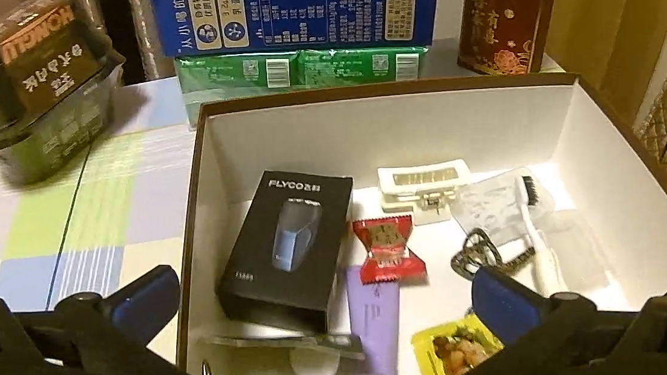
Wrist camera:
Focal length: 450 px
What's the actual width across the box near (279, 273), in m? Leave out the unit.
0.078
